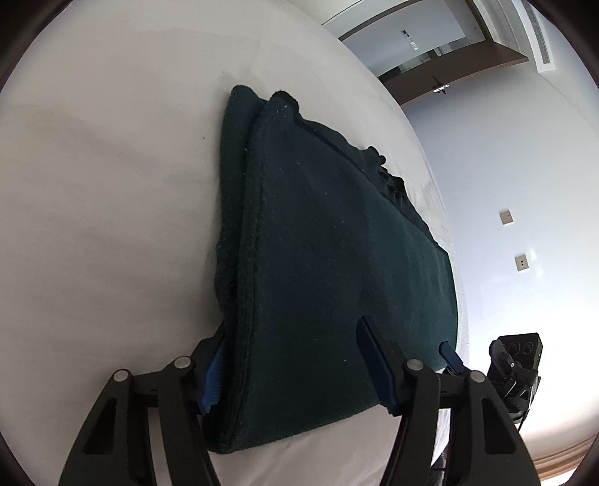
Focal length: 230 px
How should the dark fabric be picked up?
Pinch an edge and lift gently.
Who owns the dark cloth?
I can't tell from the photo who owns it.
what depth is point <392, 292> at
No need to be exact.
The depth is 18 cm.
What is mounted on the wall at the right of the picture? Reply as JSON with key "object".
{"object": "small square wall plates, like sockets or switches"}
Which one's further back, the point at <112, 187> or point <160, 148>?
The farther one is point <160, 148>.
